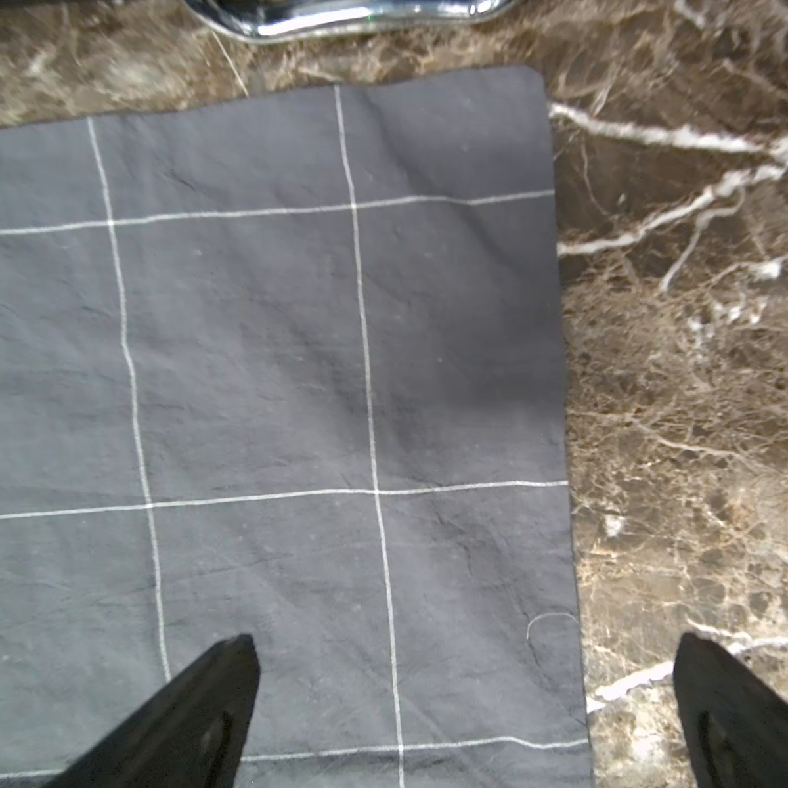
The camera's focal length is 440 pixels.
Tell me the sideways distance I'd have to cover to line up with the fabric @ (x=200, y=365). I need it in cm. left by 10.1
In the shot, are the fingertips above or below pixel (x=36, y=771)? above
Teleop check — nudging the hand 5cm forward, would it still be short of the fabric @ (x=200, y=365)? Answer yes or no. yes
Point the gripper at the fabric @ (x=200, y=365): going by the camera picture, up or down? up
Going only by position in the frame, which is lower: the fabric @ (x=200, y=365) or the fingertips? the fingertips
